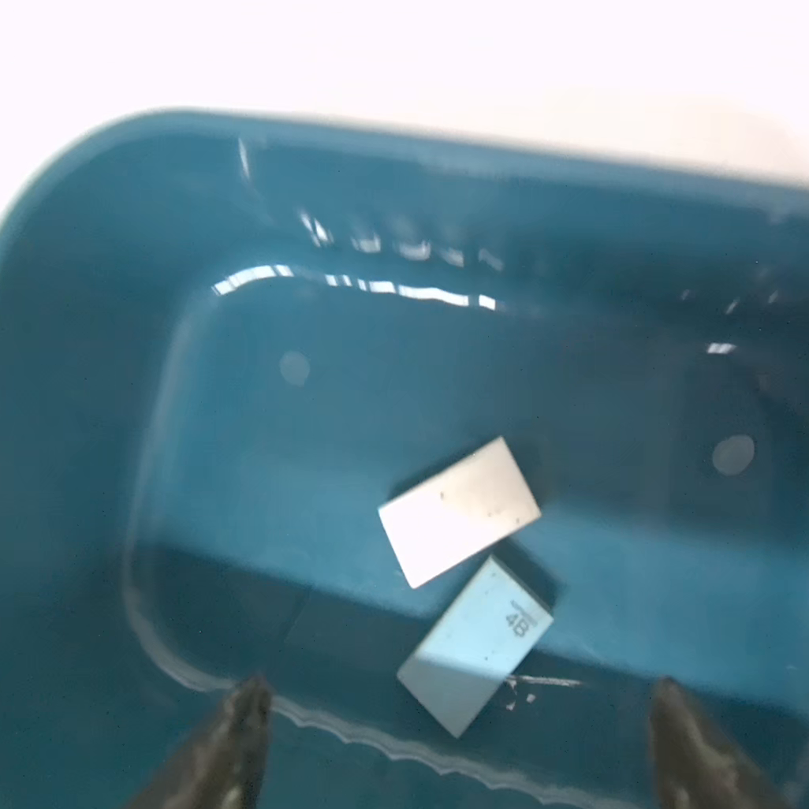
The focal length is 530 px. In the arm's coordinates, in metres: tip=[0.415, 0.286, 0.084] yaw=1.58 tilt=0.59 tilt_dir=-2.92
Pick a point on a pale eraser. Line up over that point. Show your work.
Pale eraser: at (476, 643)
Spot straight below the gripper: (480, 617)
Offset right in the picture ~ -0.001 m
Offset up in the picture ~ -0.007 m
Picture right, in the arm's axes = (cos(yaw), sin(yaw)) = (cos(1.58), sin(1.58)) = (-0.009, 1.000)
Picture up, in the arm's axes = (-sin(yaw), cos(yaw)) = (-1.000, -0.009)
Move = offset right * picture right + offset up * picture up = -0.001 * (-0.009, 1.000) + (-0.007) * (-1.000, -0.009) = (0.007, -0.001) m
Goal = tip + move = (0.415, 0.286) + (0.007, -0.001) = (0.422, 0.285) m
Distance to move = sqrt(0.007**2 + (-0.001)**2) = 0.007 m
Lined up to begin with (within 0.02 m)? 0.007 < 0.02, so yes
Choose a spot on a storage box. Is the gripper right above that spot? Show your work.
Storage box: at (31, 426)
Spot straight below the gripper: (480, 617)
Offset right in the picture ~ -0.120 m
Offset up in the picture ~ 0.049 m
Picture right, in the arm's axes = (cos(yaw), sin(yaw)) = (cos(1.58), sin(1.58)) = (-0.009, 1.000)
Picture up, in the arm's axes = (-sin(yaw), cos(yaw)) = (-1.000, -0.009)
Move = offset right * picture right + offset up * picture up = -0.120 * (-0.009, 1.000) + 0.049 * (-1.000, -0.009) = (-0.048, -0.120) m
Goal = tip + move = (0.415, 0.286) + (-0.048, -0.120) = (0.367, 0.166) m
Distance to move = sqrt((-0.048)**2 + (-0.120)**2) = 0.129 m
Lined up (within 0.02 m)? 0.129 >= 0.02, so no
